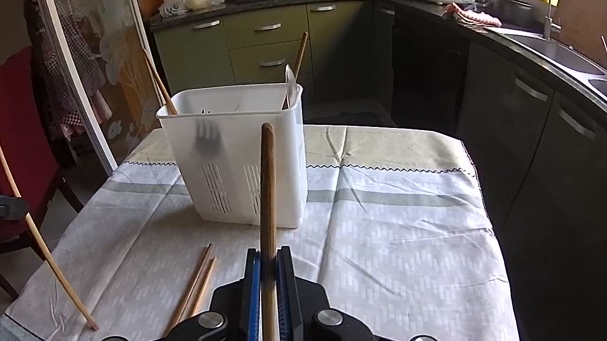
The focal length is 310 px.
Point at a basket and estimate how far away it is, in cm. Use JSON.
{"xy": [214, 135], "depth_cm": 28.9}
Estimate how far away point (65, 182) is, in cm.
124.8
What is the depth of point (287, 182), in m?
0.31
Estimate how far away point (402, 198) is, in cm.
36.7
